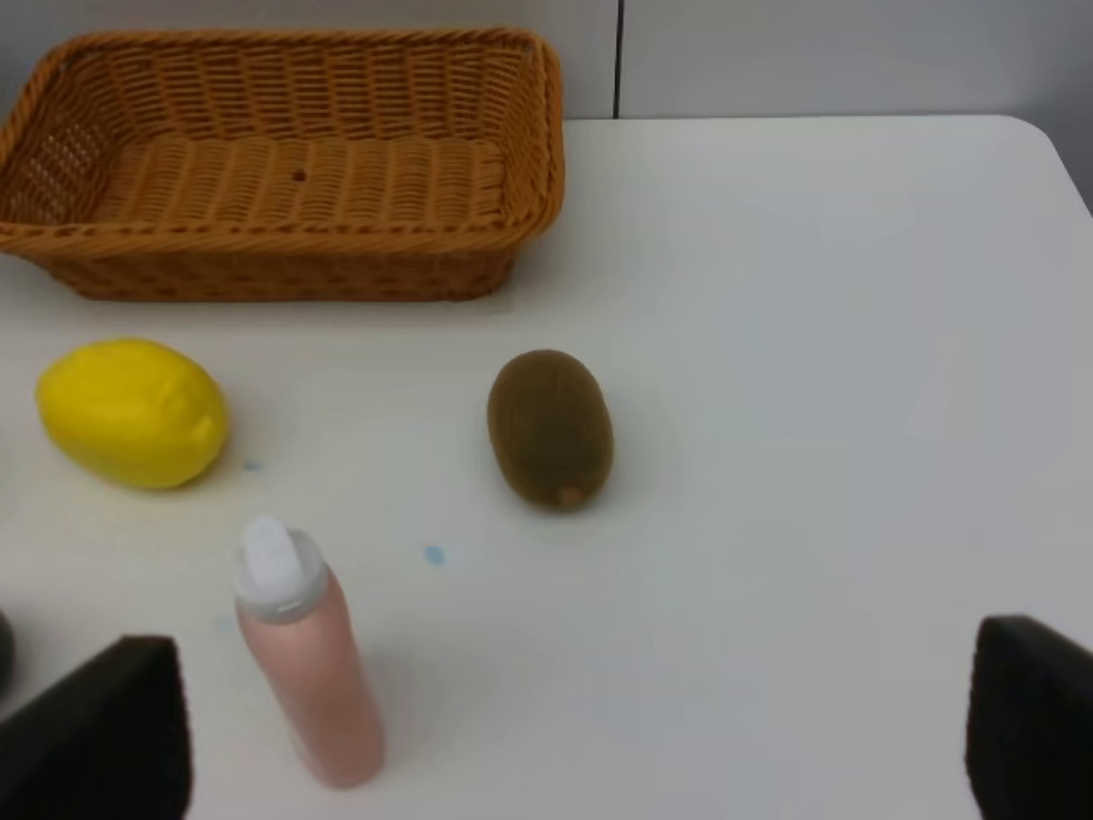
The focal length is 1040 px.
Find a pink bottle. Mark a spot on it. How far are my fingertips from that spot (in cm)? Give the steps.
Where the fingertips would meet: pixel (575, 673), depth ≈ 12.0 cm
Pink bottle: pixel (316, 656), depth ≈ 31.3 cm
Forward = object depth − fingertip depth = 31.3 − 12.0 = 19.3 cm
Right of the fingertips ≈ -7.4 cm
Down from the fingertips ≈ 4.3 cm
Straight-line distance = √(forward² + right² + down²) = √(19.3² + (-7.4)² + 4.3²) = 21.1 cm
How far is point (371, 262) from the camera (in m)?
0.52
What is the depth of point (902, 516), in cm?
48.1
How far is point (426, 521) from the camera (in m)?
0.46
